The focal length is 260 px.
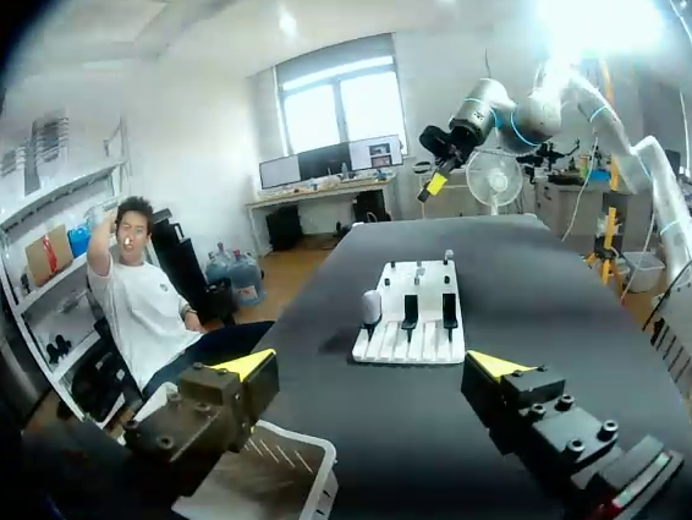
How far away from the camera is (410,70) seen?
2.30 m

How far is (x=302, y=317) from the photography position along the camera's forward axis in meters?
0.47

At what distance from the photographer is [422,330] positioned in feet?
1.18

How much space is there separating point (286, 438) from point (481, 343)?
0.28 meters

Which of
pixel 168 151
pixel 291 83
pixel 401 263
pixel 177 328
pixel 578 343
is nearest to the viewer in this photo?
pixel 578 343

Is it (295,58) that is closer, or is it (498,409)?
(498,409)

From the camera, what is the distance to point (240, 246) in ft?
9.18

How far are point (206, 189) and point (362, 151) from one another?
171.8 cm

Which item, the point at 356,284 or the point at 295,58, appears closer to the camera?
the point at 356,284

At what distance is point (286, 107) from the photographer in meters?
3.00

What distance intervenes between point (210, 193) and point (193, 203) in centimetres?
26.0

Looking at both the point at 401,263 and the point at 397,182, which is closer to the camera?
the point at 401,263

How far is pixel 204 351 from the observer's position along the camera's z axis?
769mm

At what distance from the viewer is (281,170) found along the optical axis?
2887 mm

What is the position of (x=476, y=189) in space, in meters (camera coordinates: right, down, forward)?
(0.722, -0.401, 1.271)

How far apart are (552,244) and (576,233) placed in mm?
1252

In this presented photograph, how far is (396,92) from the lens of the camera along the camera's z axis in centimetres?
253.3

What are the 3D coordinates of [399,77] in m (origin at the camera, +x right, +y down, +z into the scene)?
(0.564, -2.108, 2.385)

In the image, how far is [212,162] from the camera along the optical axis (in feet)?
7.70

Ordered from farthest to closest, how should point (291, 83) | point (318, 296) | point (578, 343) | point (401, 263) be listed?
1. point (291, 83)
2. point (401, 263)
3. point (318, 296)
4. point (578, 343)

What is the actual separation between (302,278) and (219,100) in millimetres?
2264

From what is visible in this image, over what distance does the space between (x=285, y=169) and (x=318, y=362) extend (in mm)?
2882

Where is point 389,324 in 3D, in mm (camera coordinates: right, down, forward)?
(67, 102, 391)
